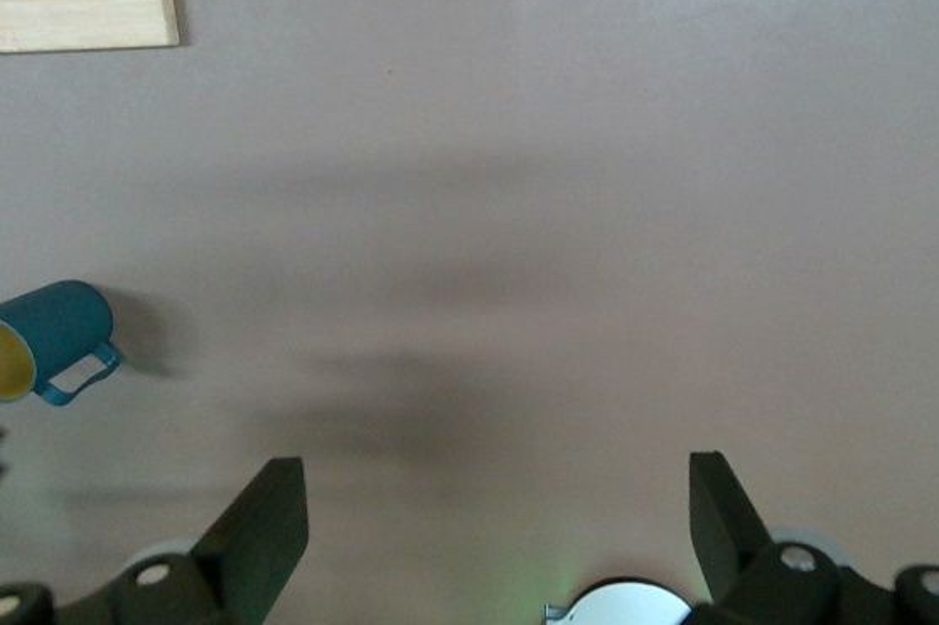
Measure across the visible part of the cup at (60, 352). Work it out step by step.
Physical size ~ 11.4 cm
Opposite edges: (60, 282), (60, 405)
Apparent size = 405 - 282 = 123 px
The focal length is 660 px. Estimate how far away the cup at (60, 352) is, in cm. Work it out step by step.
Depth = focal length * physical size / apparent size = 660 * 11.4 / 123 = 61.2 cm
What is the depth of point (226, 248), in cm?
61.8
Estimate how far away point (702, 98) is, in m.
0.544
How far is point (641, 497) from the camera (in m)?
0.651
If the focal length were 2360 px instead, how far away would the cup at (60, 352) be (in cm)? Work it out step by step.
Depth = focal length * physical size / apparent size = 2360 * 11.4 / 123 = 218.7 cm
